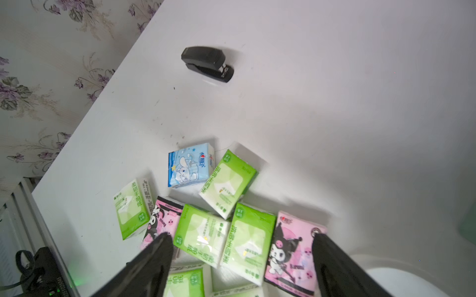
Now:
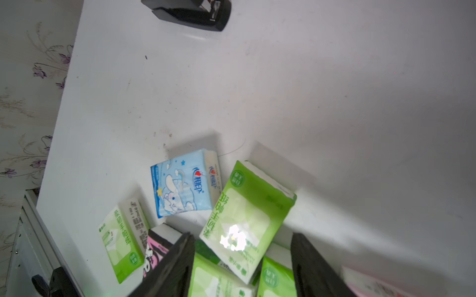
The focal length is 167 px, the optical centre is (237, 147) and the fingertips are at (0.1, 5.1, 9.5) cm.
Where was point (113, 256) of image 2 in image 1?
[123, 217]
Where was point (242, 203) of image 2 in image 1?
[228, 171]
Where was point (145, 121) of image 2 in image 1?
[165, 126]
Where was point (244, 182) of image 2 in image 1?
[231, 159]
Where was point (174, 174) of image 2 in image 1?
[186, 156]
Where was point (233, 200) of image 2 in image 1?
[223, 170]
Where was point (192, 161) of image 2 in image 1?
[199, 149]
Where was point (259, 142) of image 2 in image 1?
[241, 144]
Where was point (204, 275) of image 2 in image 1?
[197, 218]
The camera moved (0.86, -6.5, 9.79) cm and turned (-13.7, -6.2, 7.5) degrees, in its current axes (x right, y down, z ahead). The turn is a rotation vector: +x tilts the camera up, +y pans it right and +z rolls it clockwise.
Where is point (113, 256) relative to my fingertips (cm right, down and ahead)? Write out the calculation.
Match in image 1: (123, 217)
Lens distortion: small
With the camera's turn undone = (123, 217) rotated by (13.7, 6.2, -7.5) degrees = (161, 182)
Shift in y = 182 - 256 = -74 px
Pixels from centre = 182 - 147 = 35 px
Depth = (focal length × move down - pixels from centre × move ahead) / shift = (167 × (-6.5) - 35 × 9.79) / (-74) = (-1085.5 - 342.65) / (-74) = -1428.15 / (-74) = 19.3 cm
Right of the camera ≈ -14.4 cm
Down from the camera ≈ 11.7 cm
Offset = (right, down, depth) - fingertips = (-14.4, 11.7, 19.3) - (0.1, 5.1, 9.5) = (-14.5, 6.6, 9.8) cm
Between the fingers? no
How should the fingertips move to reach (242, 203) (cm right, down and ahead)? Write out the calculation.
Match in image 1: (228, 171)
Lens distortion: small
With the camera's turn undone = (228, 171) rotated by (13.7, 6.2, -7.5) degrees = (247, 131)
Shift in y = 131 - 203 = -72 px
Pixels from centre = 131 - 147 = -16 px
Depth = (focal length × move down - pixels from centre × move ahead) / shift = (167 × (-6.5) - (-16) × 9.79) / (-72) = (-1085.5 - (-156.64)) / (-72) = -928.86 / (-72) = 12.9 cm
Right of the camera ≈ 0.4 cm
Down from the camera ≈ 4.0 cm
Offset = (right, down, depth) - fingertips = (0.4, 4.0, 12.9) - (0.1, 5.1, 9.5) = (0.3, -1.1, 3.4) cm
Between the fingers? no
